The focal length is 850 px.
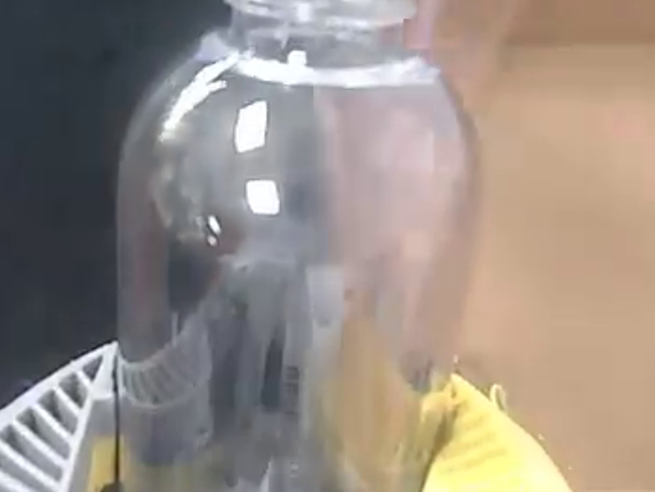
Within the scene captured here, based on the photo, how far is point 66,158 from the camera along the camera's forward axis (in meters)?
0.251

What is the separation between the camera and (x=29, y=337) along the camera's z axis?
8.97 inches

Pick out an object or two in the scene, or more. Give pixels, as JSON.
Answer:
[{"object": "upright open-necked bottle", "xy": [291, 280]}]

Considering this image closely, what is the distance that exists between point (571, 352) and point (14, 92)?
18.2 cm

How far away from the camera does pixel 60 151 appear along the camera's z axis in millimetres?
252

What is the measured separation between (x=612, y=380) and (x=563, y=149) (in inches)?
2.76

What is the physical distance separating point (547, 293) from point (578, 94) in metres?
0.067

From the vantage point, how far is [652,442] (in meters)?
0.234

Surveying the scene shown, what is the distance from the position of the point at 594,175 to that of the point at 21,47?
18.2 centimetres

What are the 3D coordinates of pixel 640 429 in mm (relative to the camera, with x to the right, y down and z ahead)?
(81, 48, 235)

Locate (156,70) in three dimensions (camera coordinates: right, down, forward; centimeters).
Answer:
(-5.4, -5.6, 26.7)

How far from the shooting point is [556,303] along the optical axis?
247mm

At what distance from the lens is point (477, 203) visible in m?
0.256

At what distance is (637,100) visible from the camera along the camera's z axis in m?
0.274

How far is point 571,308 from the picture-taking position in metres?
0.246
